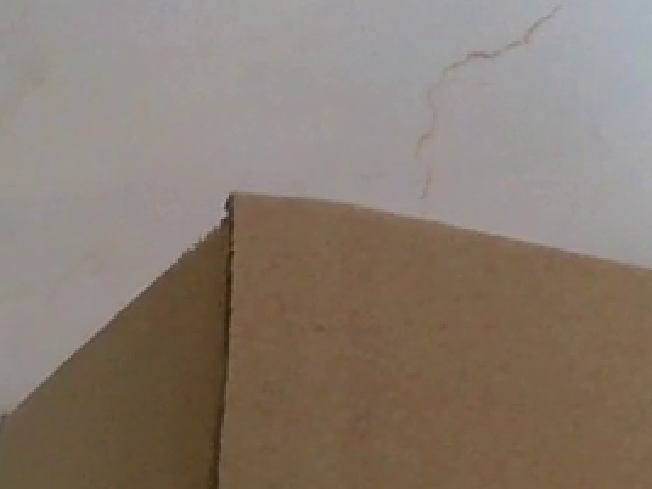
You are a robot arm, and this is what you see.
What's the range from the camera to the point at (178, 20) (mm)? 275
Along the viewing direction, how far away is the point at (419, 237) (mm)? 95
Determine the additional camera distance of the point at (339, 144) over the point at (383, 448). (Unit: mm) 204
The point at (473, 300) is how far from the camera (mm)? 95
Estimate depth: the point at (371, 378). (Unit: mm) 86
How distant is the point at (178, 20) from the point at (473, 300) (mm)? 201
